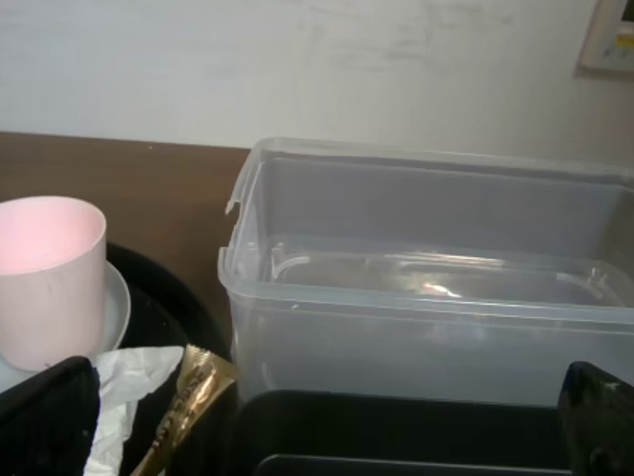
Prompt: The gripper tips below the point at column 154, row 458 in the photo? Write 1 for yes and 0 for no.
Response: 0.

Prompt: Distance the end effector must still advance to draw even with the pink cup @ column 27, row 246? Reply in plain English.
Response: Along where the gripper points, the separation between its tips and the pink cup @ column 27, row 246 is 18.5 centimeters.

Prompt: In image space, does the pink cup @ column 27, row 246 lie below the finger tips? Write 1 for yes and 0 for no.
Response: 0.

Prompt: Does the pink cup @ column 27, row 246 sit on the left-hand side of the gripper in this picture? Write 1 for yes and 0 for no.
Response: 1

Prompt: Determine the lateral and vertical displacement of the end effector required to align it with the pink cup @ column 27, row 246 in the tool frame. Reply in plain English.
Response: The alignment correction needed for the pink cup @ column 27, row 246 in the gripper's frame is 18.4 centimeters to the left and 7.3 centimeters down.

